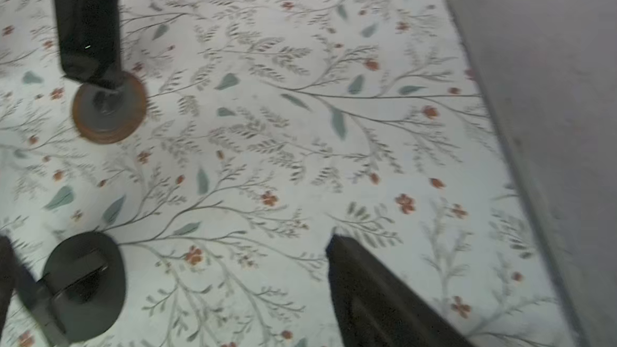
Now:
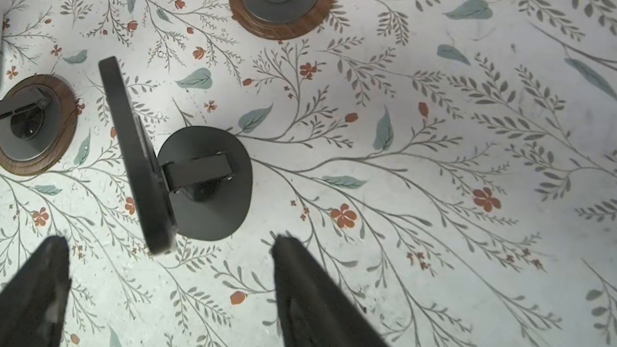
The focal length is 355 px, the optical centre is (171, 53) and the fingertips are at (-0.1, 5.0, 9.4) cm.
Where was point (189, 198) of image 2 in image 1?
[75, 304]
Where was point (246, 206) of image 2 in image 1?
[123, 286]
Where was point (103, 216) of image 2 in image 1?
out of view
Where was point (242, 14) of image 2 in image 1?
[86, 131]
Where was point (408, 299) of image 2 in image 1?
[248, 294]
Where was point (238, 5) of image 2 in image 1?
[81, 125]
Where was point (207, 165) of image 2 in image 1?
[82, 264]
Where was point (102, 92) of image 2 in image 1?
out of view
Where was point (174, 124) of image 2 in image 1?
[49, 246]
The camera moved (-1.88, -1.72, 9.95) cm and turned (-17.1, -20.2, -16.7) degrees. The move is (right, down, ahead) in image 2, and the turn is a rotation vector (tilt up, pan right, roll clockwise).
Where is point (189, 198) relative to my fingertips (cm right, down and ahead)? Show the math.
In image 1: (75, 304)
Lens distortion: small, but non-square pixels can throw off triangulation
Estimated depth ≈ 28.0 cm
Right of the camera ≈ 1.3 cm
Down from the camera ≈ 10.7 cm
Offset = (right, down, depth) - fingertips = (1.3, 10.7, 28.0) - (-0.1, 5.0, 9.4) = (1.4, 5.7, 18.6) cm
Between the fingers? no
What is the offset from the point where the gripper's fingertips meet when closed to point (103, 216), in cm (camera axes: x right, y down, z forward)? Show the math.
In image 1: out of view, so can't triangulate
Estimated depth ≈ 30.2 cm
Right of the camera ≈ -5.8 cm
Down from the camera ≈ 12.9 cm
Offset = (right, down, depth) - fingertips = (-5.8, 12.9, 30.2) - (-0.1, 5.0, 9.4) = (-5.7, 7.9, 20.8) cm
Between the fingers? no
